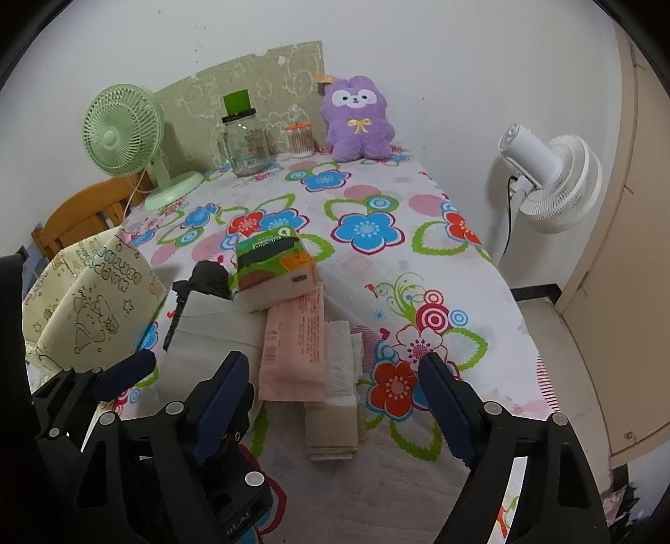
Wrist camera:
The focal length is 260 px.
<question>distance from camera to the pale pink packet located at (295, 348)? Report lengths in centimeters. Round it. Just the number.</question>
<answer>15</answer>
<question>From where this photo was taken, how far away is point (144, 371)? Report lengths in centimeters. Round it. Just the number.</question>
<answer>13</answer>
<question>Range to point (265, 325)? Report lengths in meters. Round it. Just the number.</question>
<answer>0.17</answer>
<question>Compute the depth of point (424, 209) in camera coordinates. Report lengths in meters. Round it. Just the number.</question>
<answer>0.31</answer>
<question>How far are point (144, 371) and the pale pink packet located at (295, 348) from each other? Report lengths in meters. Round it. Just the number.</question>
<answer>0.11</answer>
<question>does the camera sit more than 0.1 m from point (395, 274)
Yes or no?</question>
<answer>Yes</answer>
